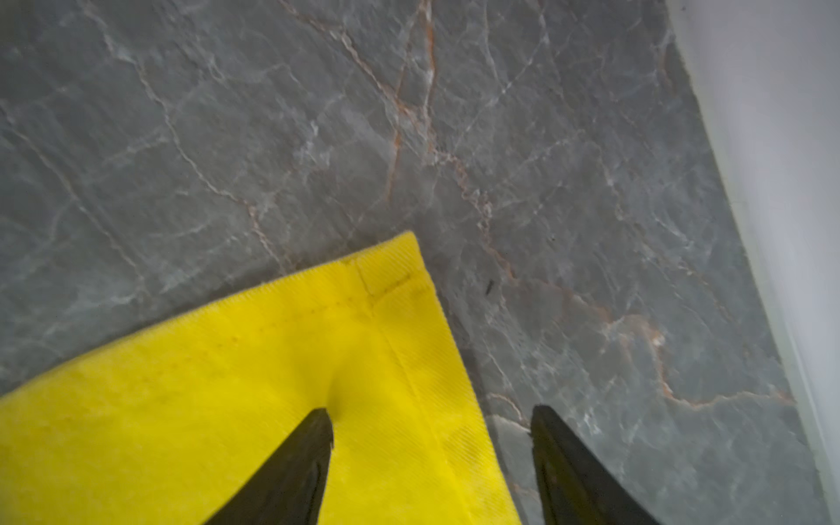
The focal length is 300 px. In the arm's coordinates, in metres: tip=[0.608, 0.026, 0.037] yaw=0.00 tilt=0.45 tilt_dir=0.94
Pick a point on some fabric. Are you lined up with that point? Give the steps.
Fabric: pixel (135, 436)
Going straight down, the gripper lands at: (414, 403)
Error right in the image ≈ -0.085 m
Error up in the image ≈ 0.001 m
Image right, in the arm's axes = (cos(yaw), sin(yaw)) = (cos(0.00), sin(0.00)) = (1.000, 0.000)
Image up, in the arm's axes = (-sin(yaw), cos(yaw)) = (0.000, 1.000)
Move = error right × image right + error up × image up = -0.085 × (1.000, 0.000) + 0.001 × (0.000, 1.000) = (-0.085, 0.001) m
Target = tip + move = (0.608, 0.026) + (-0.085, 0.001) = (0.523, 0.027) m
Length of the move = √((-0.085)² + 0.001²) = 0.085 m
Lined up (within 0.02 m)? 0.085 ≥ 0.02, so no
